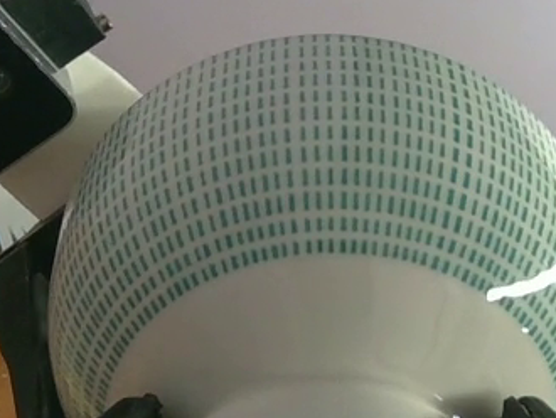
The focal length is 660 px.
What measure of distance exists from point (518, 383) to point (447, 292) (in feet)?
0.06

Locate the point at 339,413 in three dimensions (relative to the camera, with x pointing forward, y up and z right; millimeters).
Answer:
(83, -26, 8)

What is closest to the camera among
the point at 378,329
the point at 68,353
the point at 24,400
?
the point at 378,329

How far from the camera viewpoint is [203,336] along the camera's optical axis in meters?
0.10

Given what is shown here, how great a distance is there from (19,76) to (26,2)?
2.0 centimetres

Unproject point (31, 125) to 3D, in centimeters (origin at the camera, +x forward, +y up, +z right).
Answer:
(17.8, 2.2, -6.5)

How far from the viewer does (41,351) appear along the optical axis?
148 millimetres

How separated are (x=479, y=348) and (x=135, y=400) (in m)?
0.05

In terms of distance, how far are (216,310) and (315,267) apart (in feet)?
0.05

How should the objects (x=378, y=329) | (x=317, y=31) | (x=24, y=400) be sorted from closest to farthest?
1. (x=378, y=329)
2. (x=24, y=400)
3. (x=317, y=31)

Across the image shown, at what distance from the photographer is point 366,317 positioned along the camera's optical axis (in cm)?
8.9

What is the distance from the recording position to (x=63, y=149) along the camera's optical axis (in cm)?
19.5

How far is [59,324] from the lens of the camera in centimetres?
11.7

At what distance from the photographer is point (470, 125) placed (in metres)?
0.10

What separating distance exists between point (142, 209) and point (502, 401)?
62mm

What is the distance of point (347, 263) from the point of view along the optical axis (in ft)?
0.30

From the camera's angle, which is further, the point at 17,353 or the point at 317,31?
the point at 317,31

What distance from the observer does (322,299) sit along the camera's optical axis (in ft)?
0.30

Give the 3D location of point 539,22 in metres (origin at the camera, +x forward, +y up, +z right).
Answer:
(0.712, 0.207, 0.292)

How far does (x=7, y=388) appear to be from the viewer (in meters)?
0.50

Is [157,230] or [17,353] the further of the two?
[17,353]

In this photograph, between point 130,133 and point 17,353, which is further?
point 17,353

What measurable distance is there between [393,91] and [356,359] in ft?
0.14
